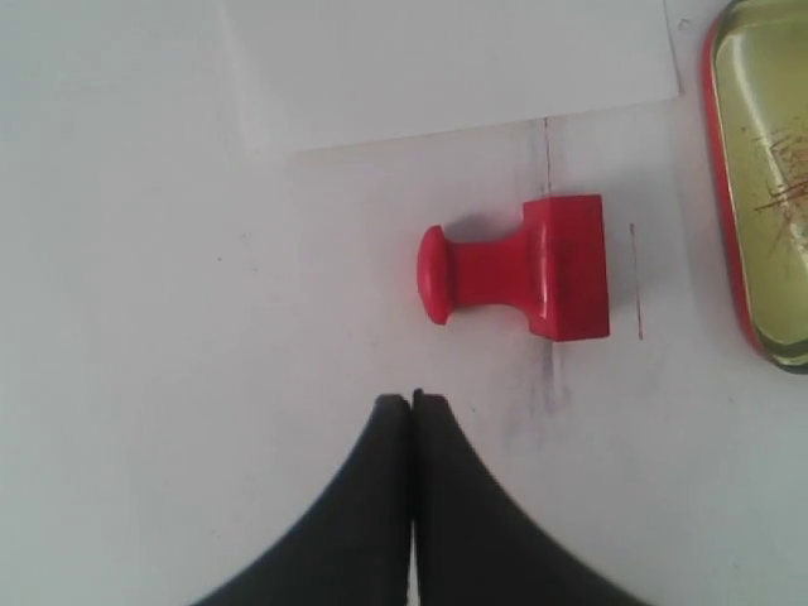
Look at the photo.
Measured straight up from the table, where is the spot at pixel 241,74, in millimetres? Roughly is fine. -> 0 mm
